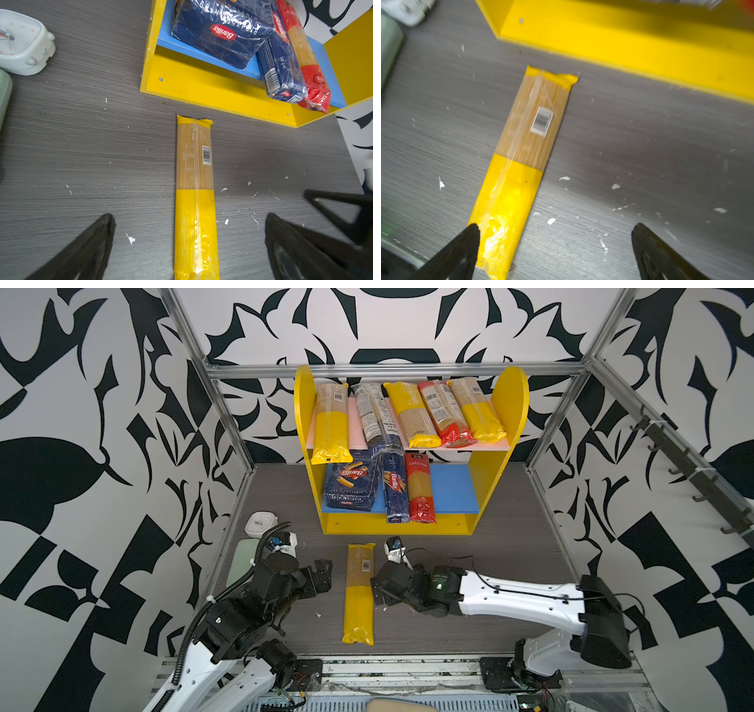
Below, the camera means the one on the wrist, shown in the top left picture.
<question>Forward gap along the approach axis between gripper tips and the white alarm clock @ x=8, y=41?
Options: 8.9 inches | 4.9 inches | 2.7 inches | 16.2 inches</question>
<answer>8.9 inches</answer>
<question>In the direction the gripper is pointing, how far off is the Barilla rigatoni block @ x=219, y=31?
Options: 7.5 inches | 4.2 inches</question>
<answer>7.5 inches</answer>
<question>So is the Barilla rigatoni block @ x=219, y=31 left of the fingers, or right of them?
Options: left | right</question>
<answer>right</answer>
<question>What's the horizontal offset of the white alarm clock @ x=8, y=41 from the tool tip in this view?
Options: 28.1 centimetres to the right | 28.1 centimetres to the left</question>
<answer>28.1 centimetres to the left</answer>
